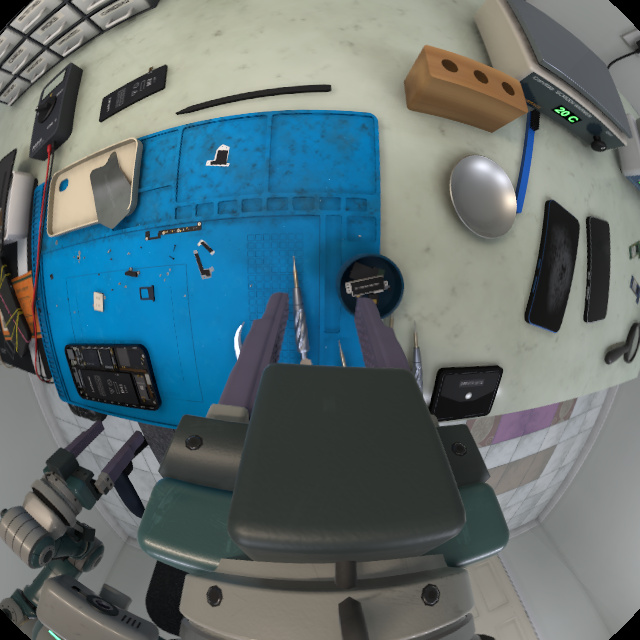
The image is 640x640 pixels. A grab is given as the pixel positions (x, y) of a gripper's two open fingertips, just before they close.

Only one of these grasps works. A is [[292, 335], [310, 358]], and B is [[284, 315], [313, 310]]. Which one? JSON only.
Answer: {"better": "B", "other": "finger_hits_object"}

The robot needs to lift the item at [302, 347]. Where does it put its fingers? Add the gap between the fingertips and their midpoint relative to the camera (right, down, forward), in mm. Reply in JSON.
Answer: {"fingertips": [[279, 310], [318, 306]], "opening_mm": 32, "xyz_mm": [-17, -9, 213]}

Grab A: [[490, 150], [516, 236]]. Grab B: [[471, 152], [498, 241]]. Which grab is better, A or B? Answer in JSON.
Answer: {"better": "B", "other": "slips"}

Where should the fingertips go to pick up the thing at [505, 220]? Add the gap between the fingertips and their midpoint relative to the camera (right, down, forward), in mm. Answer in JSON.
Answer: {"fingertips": [[461, 153], [495, 242]], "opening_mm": 90, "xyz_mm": [149, -114, 191]}

